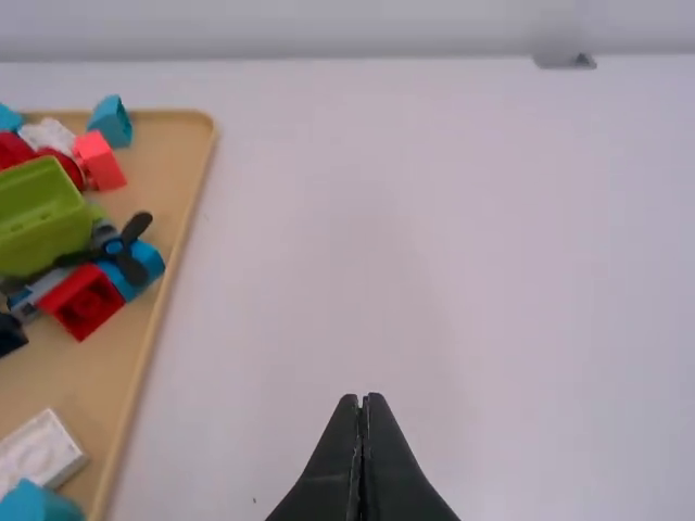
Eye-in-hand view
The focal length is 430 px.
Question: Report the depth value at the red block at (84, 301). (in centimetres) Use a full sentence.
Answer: Looking through the camera, the red block at (84, 301) is about 23.0 cm away.

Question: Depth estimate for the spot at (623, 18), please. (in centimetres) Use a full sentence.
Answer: The spot at (623, 18) lies at roughly 47.8 cm from the camera.

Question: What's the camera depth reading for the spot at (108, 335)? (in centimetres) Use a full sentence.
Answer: From where the picture was taken, the spot at (108, 335) is about 23.9 cm away.

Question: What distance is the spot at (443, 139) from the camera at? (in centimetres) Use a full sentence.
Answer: The distance from the camera to the spot at (443, 139) is 36.7 cm.

